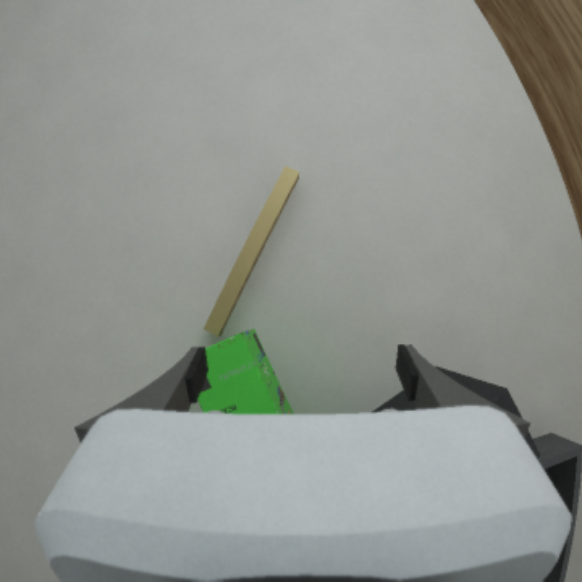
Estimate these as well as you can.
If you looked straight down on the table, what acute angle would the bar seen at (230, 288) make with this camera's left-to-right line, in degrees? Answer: 64
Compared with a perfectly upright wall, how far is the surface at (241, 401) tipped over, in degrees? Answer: 90
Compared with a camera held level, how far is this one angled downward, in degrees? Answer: 86
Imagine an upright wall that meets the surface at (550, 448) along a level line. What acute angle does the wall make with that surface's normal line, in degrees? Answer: 89
